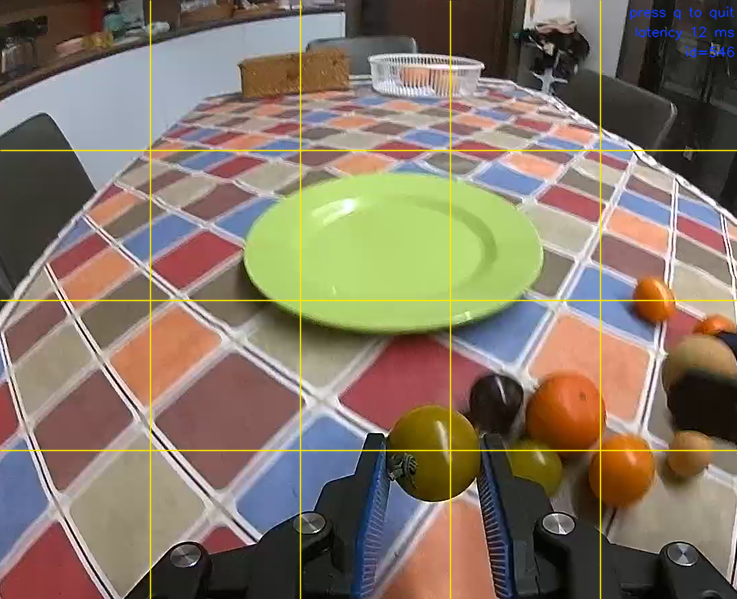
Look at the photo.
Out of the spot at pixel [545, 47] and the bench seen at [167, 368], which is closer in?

The bench seen at [167, 368]

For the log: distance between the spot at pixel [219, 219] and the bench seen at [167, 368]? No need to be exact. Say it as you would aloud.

One hundred ninety-one millimetres

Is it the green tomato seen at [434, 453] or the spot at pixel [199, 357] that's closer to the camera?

The green tomato seen at [434, 453]

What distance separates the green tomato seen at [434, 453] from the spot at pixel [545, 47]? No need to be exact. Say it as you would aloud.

Two thousand two hundred forty-eight millimetres

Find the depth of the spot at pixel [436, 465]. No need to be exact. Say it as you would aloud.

One hundred one millimetres

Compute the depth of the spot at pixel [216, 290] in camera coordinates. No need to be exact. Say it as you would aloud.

Two hundred ninety-four millimetres

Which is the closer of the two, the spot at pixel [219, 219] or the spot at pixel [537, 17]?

The spot at pixel [219, 219]

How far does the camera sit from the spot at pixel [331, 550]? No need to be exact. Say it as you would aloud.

Seventy-one millimetres

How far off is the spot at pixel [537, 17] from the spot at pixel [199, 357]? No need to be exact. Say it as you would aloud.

Two thousand four hundred ninety-one millimetres

